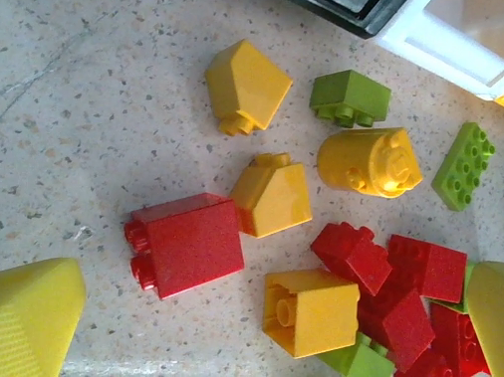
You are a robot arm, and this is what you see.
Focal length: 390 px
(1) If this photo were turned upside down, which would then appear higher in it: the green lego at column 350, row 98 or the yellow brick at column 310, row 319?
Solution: the yellow brick
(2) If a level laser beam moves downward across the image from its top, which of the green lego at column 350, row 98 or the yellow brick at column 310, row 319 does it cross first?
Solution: the green lego
